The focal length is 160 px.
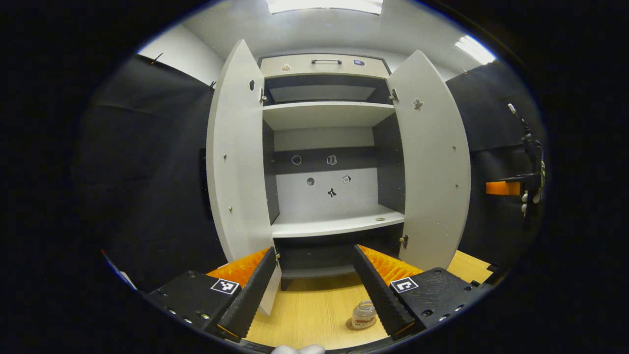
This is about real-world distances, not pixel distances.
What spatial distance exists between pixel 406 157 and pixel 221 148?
51.4cm

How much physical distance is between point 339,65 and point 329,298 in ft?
3.261

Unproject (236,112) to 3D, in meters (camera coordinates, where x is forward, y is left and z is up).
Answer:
(0.248, 0.154, 0.146)

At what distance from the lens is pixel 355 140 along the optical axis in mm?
713

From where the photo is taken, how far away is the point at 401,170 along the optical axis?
515 millimetres

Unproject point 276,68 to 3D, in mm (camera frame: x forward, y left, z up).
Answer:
(410, 143, 443)

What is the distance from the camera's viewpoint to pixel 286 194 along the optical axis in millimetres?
703

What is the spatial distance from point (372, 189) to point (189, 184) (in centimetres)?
100.7

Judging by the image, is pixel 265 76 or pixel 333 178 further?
pixel 333 178

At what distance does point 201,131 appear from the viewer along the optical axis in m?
0.764

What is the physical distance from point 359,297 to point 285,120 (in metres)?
0.826

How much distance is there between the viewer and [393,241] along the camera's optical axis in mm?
555

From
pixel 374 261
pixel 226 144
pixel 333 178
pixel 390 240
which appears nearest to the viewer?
pixel 374 261

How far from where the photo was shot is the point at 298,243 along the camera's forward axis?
2.312 ft

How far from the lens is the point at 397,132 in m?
0.497

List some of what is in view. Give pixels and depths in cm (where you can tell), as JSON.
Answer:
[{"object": "open cabinet", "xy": [334, 162], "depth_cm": 71.2}, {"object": "bottle", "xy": [363, 314]}, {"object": "table", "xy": [309, 314]}]

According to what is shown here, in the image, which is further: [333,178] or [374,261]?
[333,178]

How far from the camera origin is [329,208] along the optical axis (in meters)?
0.731
